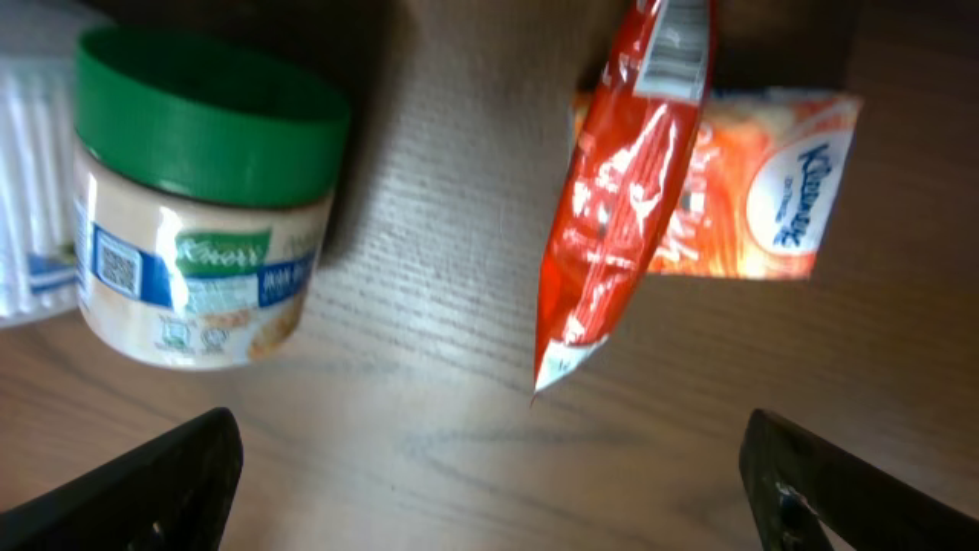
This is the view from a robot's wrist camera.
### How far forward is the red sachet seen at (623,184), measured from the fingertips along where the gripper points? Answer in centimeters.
~5.6cm

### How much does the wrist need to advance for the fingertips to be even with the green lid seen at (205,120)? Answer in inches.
~1.8in

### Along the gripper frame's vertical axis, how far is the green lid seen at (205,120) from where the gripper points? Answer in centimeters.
5.6cm up

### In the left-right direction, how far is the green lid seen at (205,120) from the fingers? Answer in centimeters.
6.4cm left

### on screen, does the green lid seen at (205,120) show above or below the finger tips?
above

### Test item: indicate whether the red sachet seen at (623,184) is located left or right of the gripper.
right

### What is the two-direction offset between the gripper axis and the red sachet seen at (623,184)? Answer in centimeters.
3.6cm right / 3.8cm up

